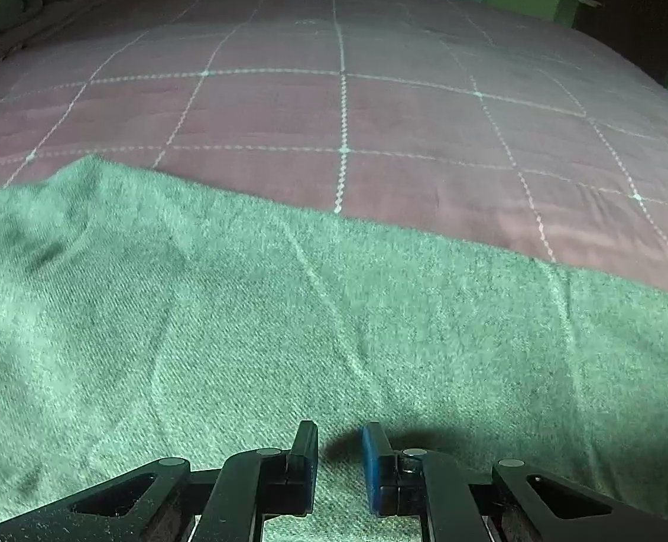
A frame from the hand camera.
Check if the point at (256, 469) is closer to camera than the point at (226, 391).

Yep

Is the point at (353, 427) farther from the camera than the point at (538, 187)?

Nope

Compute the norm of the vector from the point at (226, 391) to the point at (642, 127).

24.3 inches

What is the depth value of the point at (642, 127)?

19.1 inches

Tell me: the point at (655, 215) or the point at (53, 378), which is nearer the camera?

The point at (53, 378)

